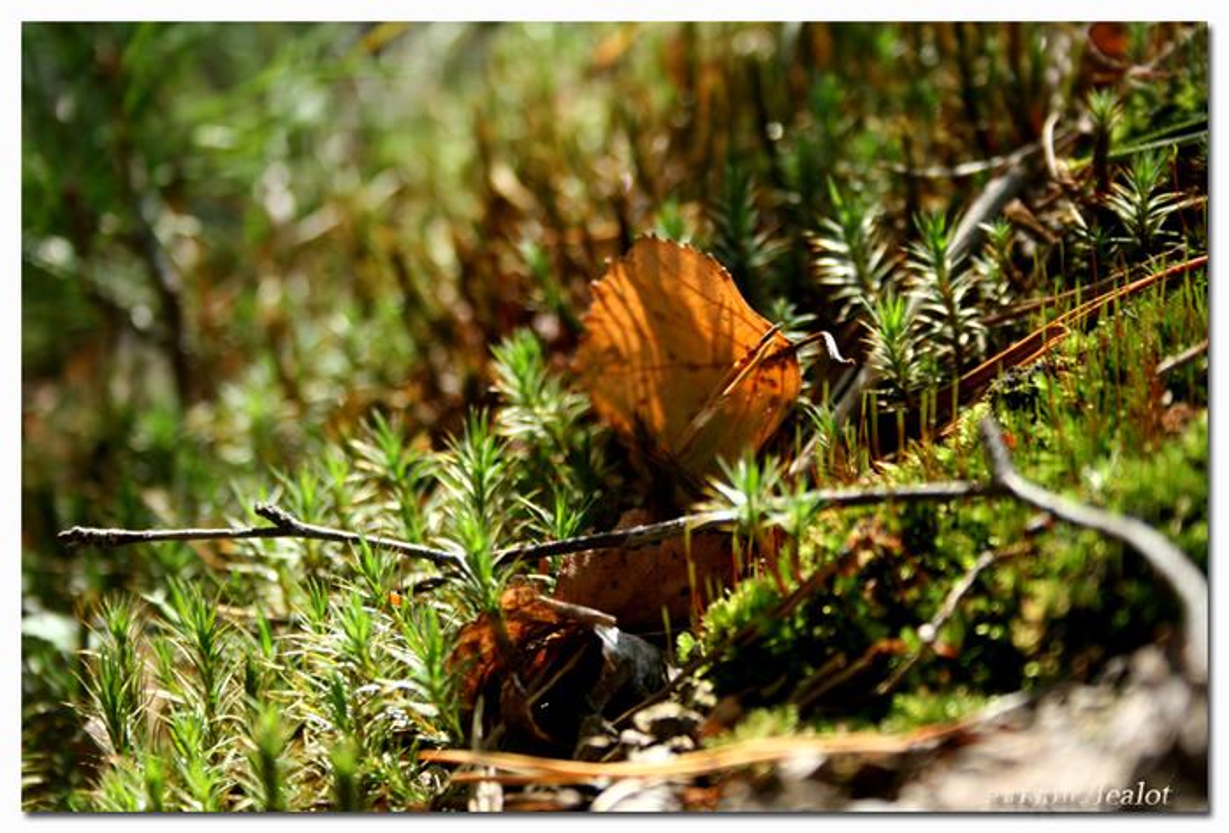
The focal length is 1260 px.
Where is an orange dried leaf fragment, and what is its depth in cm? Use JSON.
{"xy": [684, 359], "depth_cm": 23.7}
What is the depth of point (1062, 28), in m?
0.30
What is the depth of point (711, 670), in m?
0.20
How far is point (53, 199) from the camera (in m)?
0.34
